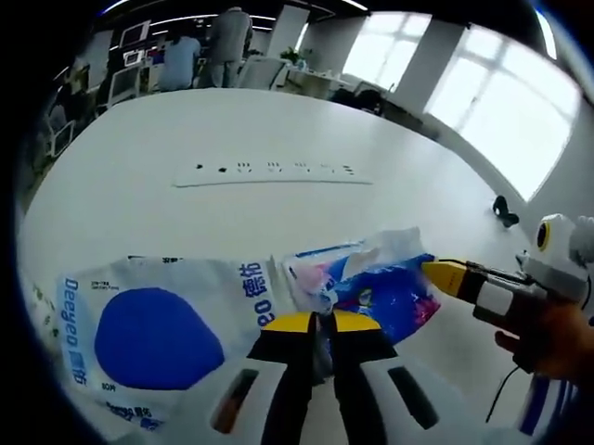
Operator: Camera-to-white counter near (x=278, y=120) range?
Robot: approximately 39.1 cm
Operator: Compute the norm of the vector from pixel (x=363, y=174) to pixel (x=445, y=144).
Robot: approximately 237.6 cm
Operator: What's the distance to the blue packet near (x=386, y=295) from the camera position?
Robot: approximately 14.3 cm
